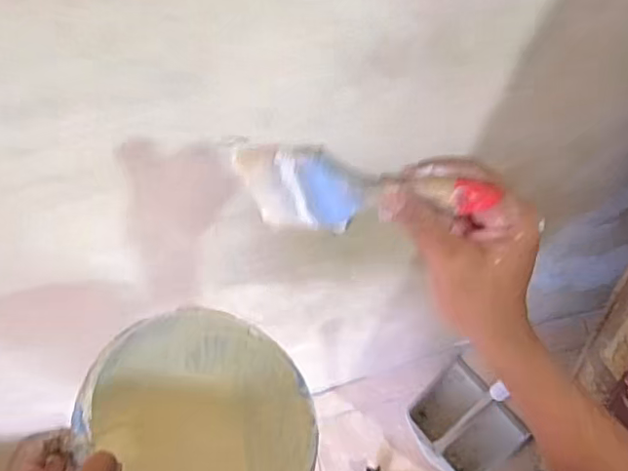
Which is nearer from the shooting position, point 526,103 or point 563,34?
point 563,34

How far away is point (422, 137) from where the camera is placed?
610 mm

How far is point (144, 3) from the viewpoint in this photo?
0.401 meters

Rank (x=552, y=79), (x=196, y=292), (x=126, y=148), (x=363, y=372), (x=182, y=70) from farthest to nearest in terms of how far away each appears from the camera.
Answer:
1. (x=363, y=372)
2. (x=196, y=292)
3. (x=552, y=79)
4. (x=126, y=148)
5. (x=182, y=70)

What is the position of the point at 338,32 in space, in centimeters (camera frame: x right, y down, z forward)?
(2.2, -17.7, 45.9)

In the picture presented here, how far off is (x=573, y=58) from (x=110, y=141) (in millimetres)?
492

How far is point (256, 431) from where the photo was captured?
61.9cm

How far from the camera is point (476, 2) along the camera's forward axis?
46.6 centimetres

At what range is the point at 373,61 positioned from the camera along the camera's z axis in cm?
49.6

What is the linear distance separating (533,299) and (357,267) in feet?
1.794

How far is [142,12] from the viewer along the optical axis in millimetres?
406

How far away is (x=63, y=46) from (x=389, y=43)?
267mm

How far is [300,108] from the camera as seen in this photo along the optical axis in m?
0.530

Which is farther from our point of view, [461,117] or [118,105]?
[461,117]

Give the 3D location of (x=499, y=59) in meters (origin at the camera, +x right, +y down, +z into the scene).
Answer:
(0.194, -0.184, 0.540)

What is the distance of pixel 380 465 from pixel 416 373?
22.3cm

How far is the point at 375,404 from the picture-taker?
4.392ft

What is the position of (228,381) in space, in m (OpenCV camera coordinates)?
(-0.092, 0.159, 0.625)

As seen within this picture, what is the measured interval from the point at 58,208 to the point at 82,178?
50 mm

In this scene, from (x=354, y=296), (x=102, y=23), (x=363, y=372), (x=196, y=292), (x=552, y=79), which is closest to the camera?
(x=102, y=23)

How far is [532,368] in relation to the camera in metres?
0.359

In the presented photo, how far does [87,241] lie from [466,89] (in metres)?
0.448
